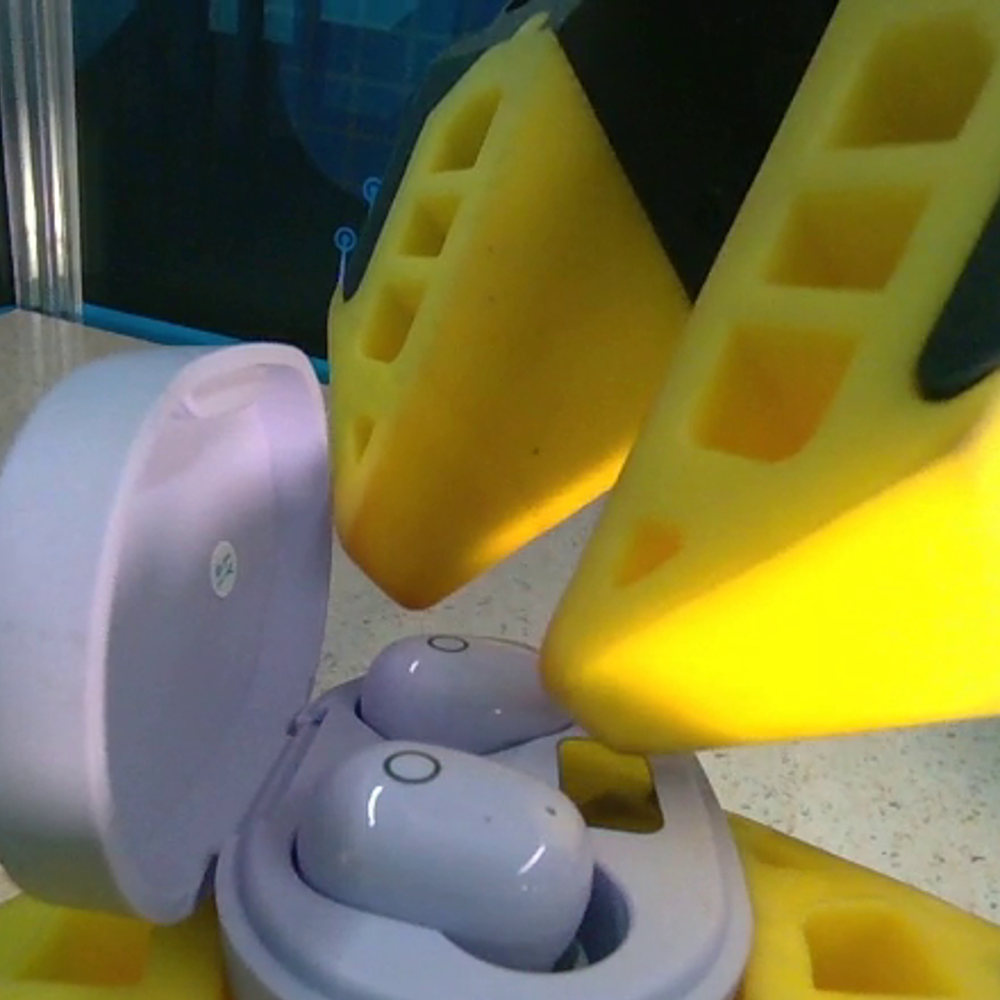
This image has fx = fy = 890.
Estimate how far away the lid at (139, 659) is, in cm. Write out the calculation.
Physical size ≈ 3.5 cm
Edge pixels: (115, 908), (171, 349)
Size in the image = √((171 − 115)² + (908 − 349)²) = 562 px
Distance = focal length × physical size / size in the image = 890 × 3.5 / 562 = 5.5 cm
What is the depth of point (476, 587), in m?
0.422
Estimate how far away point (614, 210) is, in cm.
10.5
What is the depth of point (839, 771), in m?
0.341
